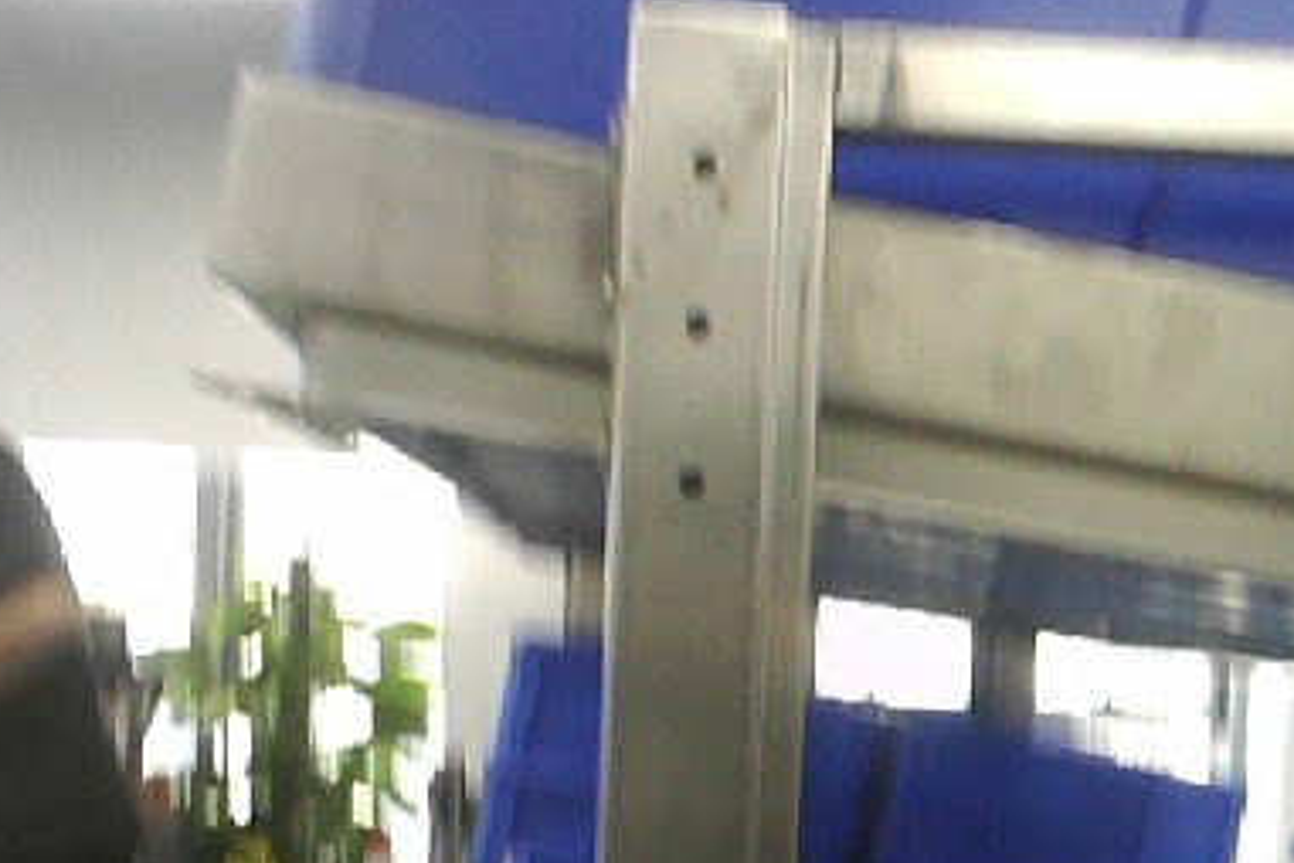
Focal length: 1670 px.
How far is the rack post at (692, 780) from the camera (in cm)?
55.1
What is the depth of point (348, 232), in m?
0.573
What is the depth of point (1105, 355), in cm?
57.1
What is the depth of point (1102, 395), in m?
0.575
